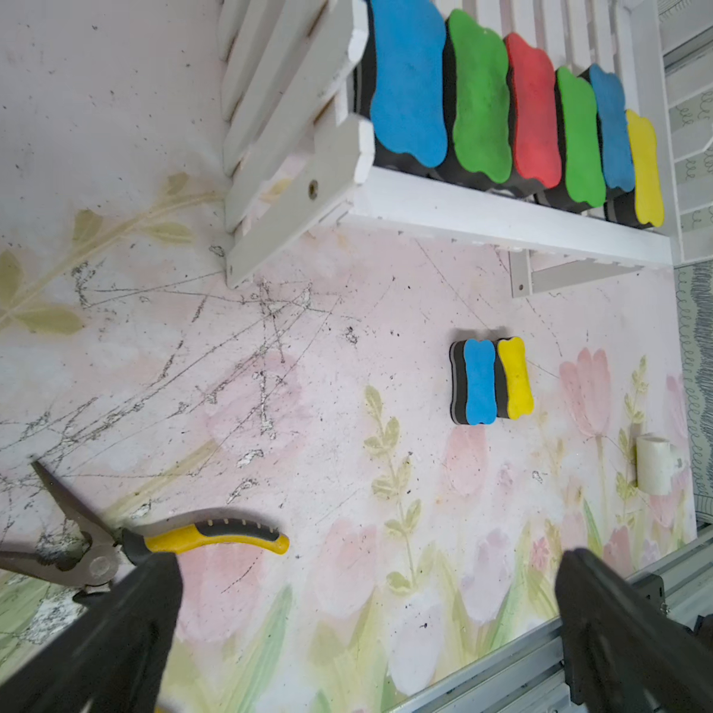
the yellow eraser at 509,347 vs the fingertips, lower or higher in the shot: higher
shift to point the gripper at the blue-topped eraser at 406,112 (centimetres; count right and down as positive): (+1.5, -9.4)
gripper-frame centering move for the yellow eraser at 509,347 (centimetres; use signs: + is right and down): (+13.2, +8.2)
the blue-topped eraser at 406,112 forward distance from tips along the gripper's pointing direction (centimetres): 11.9
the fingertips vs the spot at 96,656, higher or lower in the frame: higher
